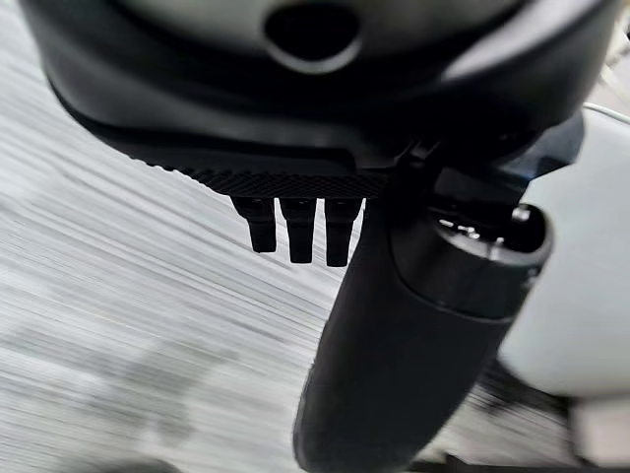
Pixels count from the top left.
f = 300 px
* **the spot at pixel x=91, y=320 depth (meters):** 0.411
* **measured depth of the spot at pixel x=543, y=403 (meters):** 0.814
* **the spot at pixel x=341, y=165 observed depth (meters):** 0.060
